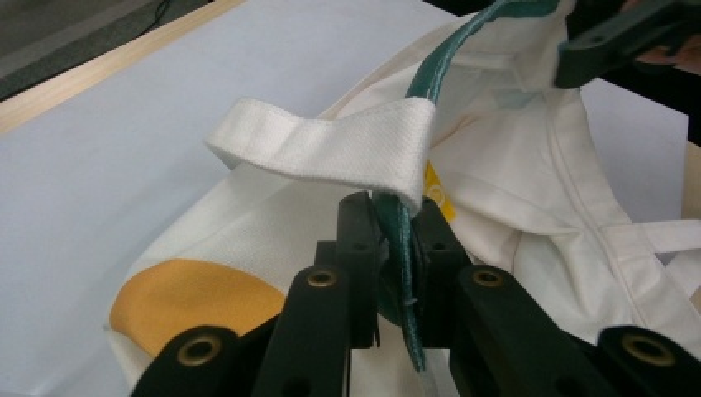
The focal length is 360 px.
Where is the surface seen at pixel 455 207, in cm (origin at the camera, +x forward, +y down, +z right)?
(25.9, 0.6, 7.5)

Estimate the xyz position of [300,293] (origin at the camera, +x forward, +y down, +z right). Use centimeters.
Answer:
(6.6, 1.7, -0.9)

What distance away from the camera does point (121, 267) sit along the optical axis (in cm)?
23.0

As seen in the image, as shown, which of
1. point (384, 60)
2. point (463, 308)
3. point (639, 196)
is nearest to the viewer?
point (463, 308)

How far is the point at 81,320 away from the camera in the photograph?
0.21 meters

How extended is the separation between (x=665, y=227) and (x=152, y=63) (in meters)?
0.46

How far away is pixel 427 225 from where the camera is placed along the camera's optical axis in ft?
0.28

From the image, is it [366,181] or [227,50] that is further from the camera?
[227,50]

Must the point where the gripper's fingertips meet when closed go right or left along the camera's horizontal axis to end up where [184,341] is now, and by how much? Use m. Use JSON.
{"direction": "left", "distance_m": 0.037}

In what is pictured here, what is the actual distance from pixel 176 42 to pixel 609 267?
1.400 feet

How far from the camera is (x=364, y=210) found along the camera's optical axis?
0.10 meters

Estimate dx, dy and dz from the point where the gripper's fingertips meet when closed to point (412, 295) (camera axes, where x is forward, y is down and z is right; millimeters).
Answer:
(-34, 14, 4)

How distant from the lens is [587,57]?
13.6 centimetres

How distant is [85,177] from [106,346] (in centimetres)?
12.9

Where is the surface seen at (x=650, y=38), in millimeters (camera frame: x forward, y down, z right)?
(138, -62, 116)

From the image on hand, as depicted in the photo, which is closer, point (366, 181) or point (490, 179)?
point (366, 181)

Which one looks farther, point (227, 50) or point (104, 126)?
point (227, 50)

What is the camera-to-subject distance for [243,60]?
0.36 metres

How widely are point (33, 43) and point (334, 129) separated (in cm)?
186.1

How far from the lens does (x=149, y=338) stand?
0.16m

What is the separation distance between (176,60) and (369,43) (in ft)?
0.67

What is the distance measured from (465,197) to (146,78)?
0.30 meters

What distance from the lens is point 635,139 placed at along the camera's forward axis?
365mm

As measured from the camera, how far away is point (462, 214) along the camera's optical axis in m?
0.26

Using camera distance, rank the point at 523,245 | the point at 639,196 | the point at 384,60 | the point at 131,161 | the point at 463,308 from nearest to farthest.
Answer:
1. the point at 463,308
2. the point at 523,245
3. the point at 131,161
4. the point at 639,196
5. the point at 384,60

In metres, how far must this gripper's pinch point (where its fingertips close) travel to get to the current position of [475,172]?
0.16

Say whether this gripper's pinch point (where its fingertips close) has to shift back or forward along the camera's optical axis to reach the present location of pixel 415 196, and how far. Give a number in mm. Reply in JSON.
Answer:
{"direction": "back", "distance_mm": 29}
